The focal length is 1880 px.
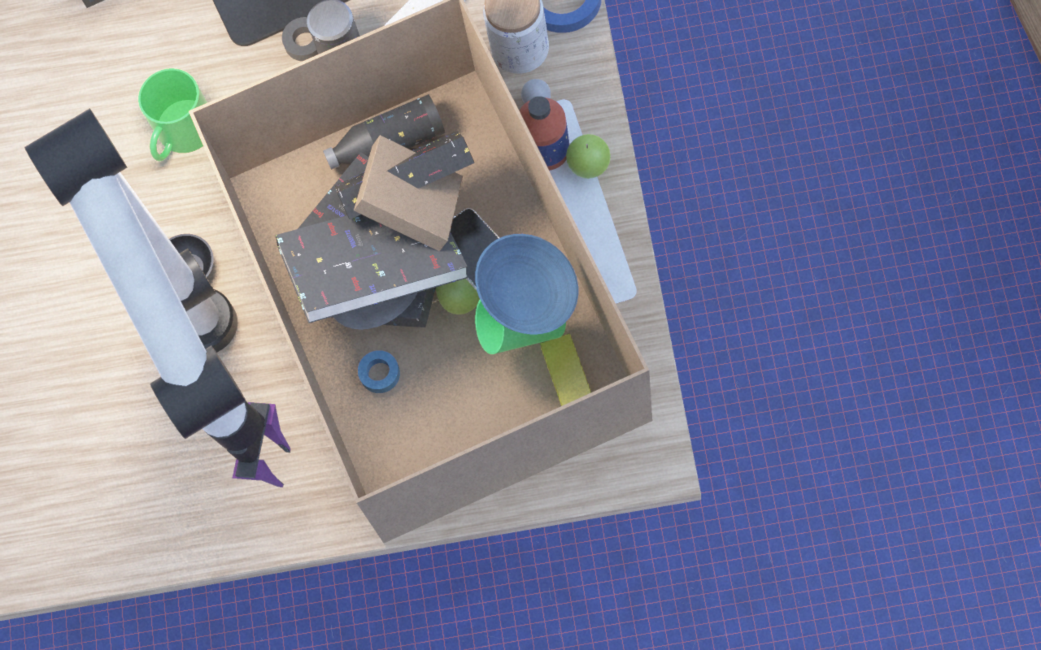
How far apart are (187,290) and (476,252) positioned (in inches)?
15.79

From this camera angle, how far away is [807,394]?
3404mm

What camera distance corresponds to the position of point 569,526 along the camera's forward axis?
3.359 meters

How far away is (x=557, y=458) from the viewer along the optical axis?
2.521 metres

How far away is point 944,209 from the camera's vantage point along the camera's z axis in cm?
350.3

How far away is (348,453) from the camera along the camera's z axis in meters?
2.571

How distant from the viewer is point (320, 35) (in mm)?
2660

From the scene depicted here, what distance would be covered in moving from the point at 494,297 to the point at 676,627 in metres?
1.031

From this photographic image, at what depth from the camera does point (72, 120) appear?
1890mm

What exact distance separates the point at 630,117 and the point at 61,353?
1.365 m

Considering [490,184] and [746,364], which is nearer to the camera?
[490,184]

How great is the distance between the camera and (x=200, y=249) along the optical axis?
2685mm

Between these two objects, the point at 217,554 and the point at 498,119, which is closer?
the point at 217,554

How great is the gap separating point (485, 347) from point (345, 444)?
24.0 cm

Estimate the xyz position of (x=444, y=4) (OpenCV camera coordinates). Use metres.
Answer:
(-0.103, -0.437, 2.553)

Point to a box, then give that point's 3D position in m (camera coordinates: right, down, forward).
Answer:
(406,200), at (-0.152, -0.167, 2.503)

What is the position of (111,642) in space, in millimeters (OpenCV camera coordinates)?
(-733, 568, 3359)

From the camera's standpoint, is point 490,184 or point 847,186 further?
point 847,186
